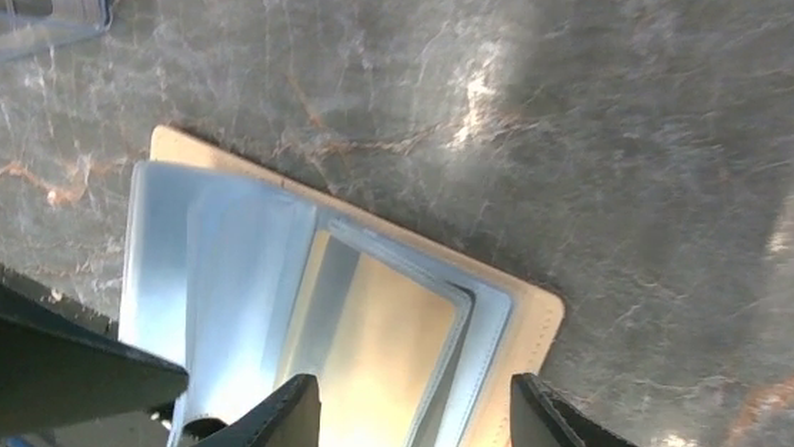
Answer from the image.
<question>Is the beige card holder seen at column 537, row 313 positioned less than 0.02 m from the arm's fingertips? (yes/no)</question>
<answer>no</answer>
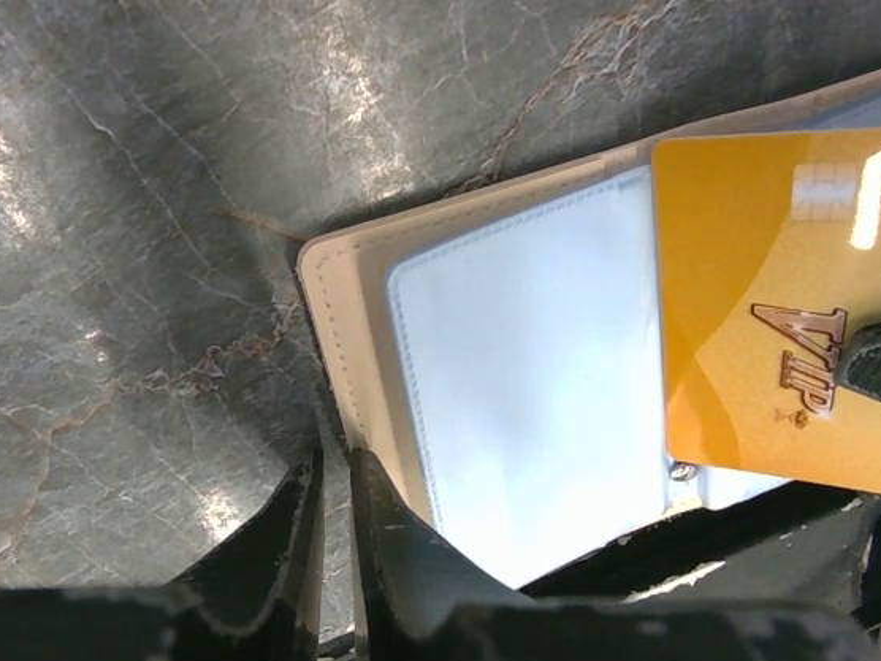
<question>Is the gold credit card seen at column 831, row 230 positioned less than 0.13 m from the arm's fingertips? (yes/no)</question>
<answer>yes</answer>
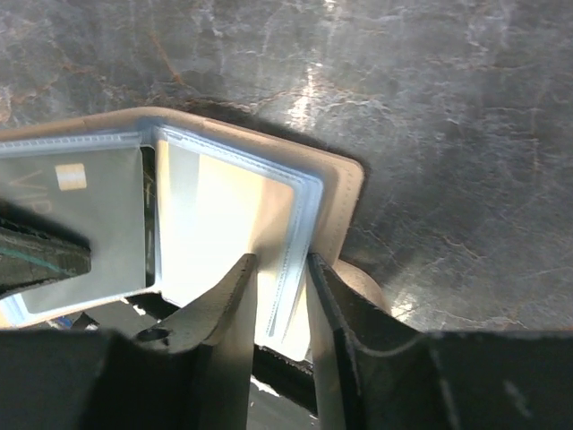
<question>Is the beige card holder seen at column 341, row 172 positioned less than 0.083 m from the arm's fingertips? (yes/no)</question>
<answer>yes</answer>
